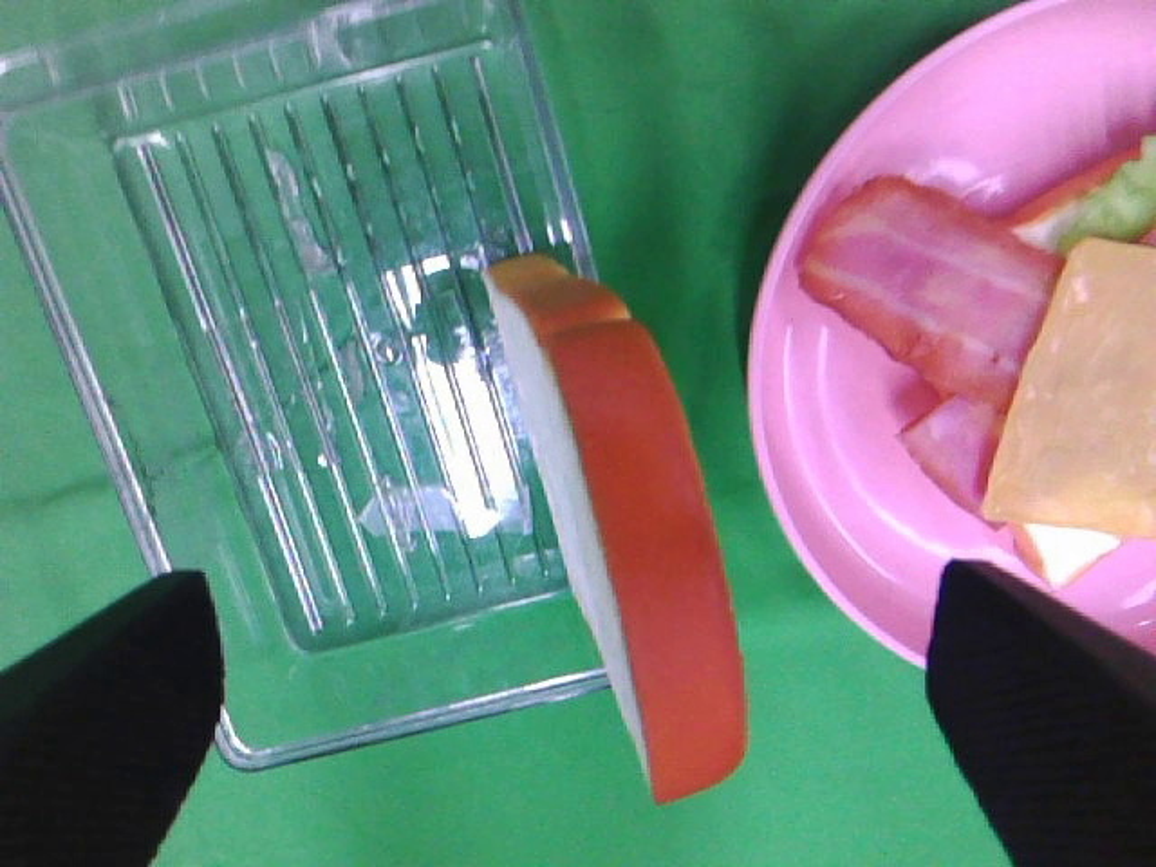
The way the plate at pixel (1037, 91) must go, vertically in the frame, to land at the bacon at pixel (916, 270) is down.
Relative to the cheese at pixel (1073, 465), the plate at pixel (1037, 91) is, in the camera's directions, 0.4 in to the left, 4.1 in up and 0.0 in forward.
